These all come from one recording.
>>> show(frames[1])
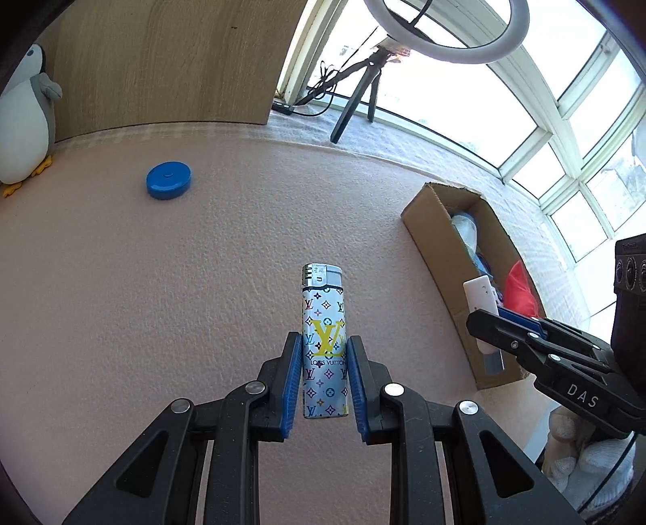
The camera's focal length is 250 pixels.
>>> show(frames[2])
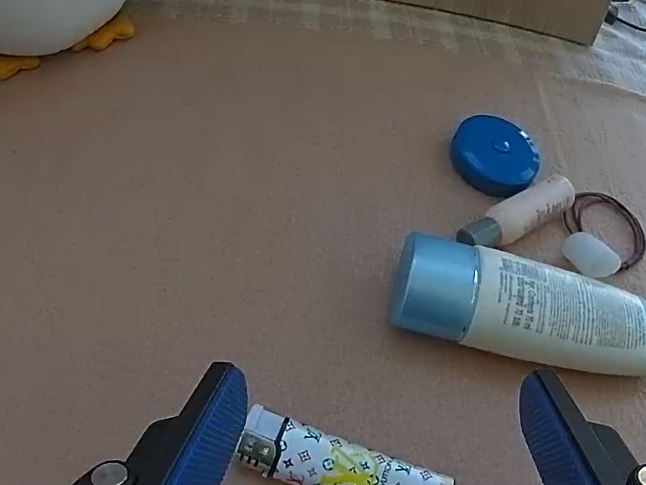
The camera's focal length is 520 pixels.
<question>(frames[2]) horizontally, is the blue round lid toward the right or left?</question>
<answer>Right.</answer>
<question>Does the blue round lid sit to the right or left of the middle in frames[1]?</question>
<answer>Left.</answer>
